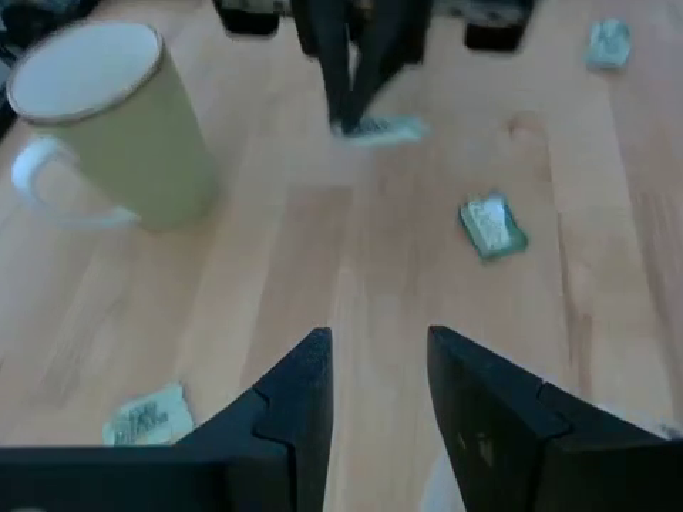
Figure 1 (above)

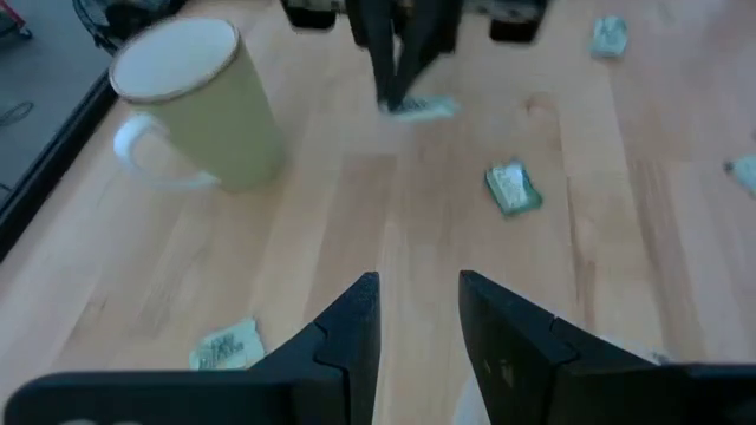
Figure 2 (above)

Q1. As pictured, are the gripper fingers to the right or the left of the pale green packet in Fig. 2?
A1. left

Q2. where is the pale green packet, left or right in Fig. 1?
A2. right

